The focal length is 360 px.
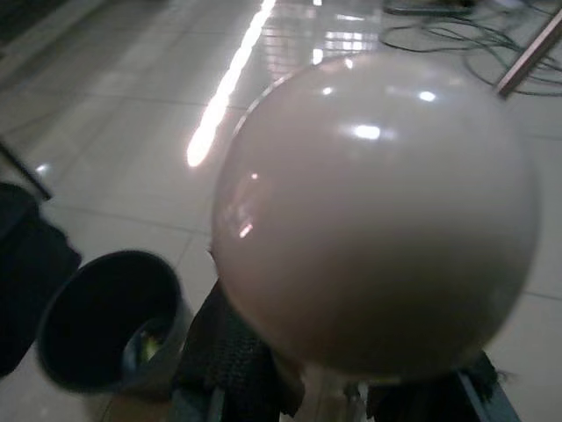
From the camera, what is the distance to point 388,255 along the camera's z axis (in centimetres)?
4.5

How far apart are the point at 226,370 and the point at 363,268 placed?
0.03 m

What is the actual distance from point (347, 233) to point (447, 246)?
1.3 cm

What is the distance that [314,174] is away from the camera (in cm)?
4.8

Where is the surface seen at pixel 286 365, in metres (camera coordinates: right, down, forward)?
(0.001, 0.025, 0.060)

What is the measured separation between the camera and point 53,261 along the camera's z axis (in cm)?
82.5

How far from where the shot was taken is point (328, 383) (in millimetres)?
61

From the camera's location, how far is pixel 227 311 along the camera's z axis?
2.40 inches

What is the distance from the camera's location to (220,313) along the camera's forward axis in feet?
0.20

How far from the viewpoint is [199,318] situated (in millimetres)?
64

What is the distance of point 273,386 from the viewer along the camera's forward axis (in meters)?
0.06

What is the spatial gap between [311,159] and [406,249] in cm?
1.7

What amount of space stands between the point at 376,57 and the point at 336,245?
0.112 ft

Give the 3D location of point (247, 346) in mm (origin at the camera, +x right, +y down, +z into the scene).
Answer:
(-6, 21, 57)
